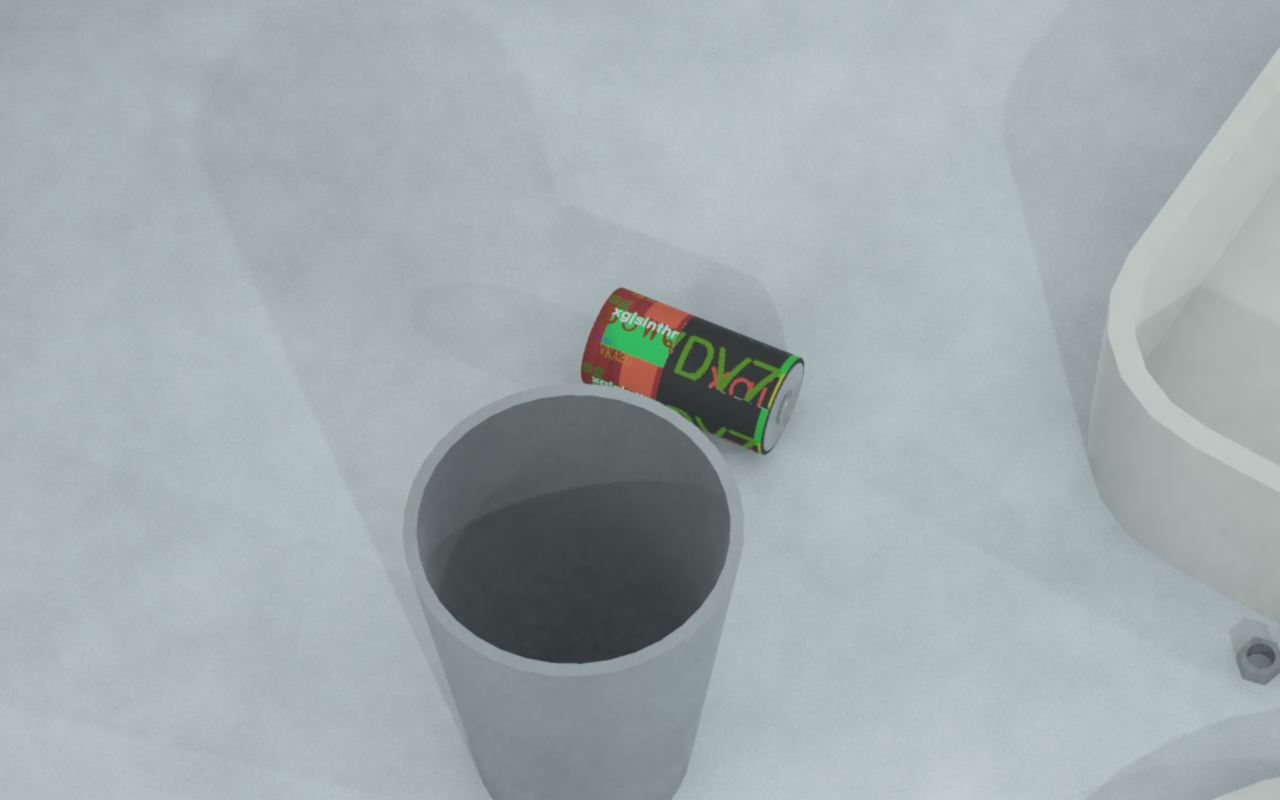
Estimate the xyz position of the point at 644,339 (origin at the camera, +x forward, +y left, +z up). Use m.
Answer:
(0.928, -0.001, 0.015)

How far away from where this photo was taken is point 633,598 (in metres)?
0.883

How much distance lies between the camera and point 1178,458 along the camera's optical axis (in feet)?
2.901

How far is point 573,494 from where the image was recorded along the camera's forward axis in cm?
85.8

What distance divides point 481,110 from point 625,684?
0.803 ft

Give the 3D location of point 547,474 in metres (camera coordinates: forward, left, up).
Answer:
(0.851, 0.021, -0.017)

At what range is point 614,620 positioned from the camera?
35.15 inches

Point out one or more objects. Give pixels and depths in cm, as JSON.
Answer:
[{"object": "cup", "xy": [576, 579], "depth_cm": 88.2}]

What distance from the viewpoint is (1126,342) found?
35.12 inches

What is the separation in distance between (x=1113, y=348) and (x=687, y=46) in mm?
176

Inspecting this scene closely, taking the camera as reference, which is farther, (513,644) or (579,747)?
(513,644)

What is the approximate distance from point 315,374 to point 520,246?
0.213 ft

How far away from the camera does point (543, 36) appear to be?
1.013 meters

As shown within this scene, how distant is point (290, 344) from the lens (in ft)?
3.145

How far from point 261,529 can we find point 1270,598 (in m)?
0.247

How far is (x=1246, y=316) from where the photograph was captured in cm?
95.7

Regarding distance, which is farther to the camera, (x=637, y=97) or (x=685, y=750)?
(x=637, y=97)

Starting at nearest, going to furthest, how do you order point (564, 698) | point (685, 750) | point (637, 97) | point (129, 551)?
point (564, 698), point (685, 750), point (129, 551), point (637, 97)
